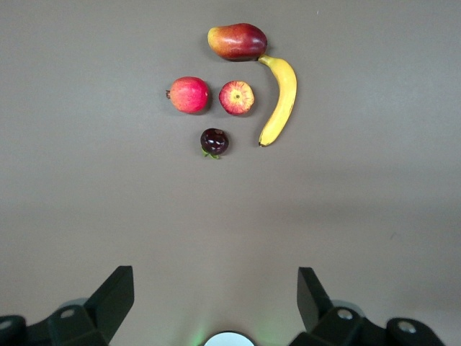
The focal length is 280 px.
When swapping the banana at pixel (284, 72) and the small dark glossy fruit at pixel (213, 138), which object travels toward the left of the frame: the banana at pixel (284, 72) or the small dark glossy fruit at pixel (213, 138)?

the banana

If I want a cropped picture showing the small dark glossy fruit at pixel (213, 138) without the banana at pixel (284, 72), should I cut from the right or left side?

right

